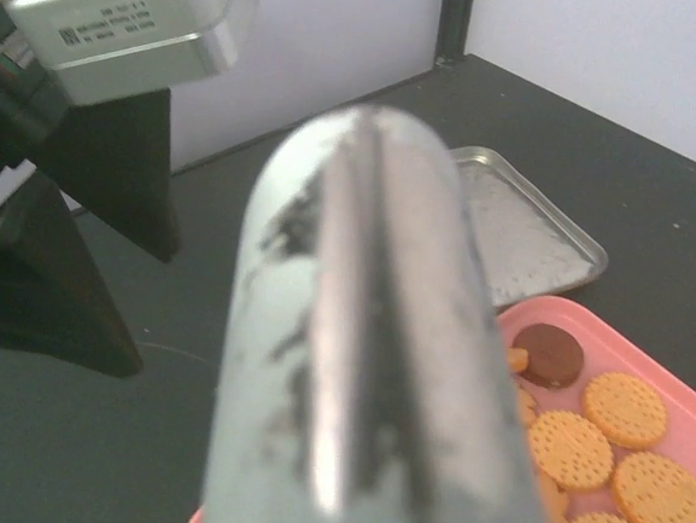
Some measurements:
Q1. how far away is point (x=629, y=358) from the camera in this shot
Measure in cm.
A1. 34.9 cm

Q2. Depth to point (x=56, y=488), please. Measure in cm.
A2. 28.5 cm

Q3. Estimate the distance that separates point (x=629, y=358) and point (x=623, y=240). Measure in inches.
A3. 5.1 in

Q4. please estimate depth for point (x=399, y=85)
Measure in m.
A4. 0.626 m

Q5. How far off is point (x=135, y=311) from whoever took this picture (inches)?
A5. 14.8 in

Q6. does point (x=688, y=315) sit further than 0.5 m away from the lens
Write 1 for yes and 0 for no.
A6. 0

